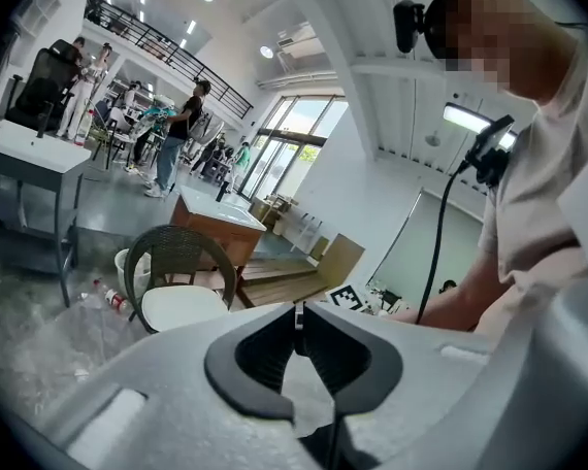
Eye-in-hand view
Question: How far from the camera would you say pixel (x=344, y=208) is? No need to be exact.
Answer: 319 cm, roughly.

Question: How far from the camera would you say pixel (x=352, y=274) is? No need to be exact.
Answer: 290 cm, roughly.

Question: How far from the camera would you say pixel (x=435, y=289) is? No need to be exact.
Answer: 215 cm, roughly.

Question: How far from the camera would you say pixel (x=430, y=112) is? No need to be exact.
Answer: 123 cm, roughly.

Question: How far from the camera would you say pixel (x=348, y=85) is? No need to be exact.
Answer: 140 cm, roughly.

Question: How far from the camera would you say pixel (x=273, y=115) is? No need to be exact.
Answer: 570 cm, roughly.

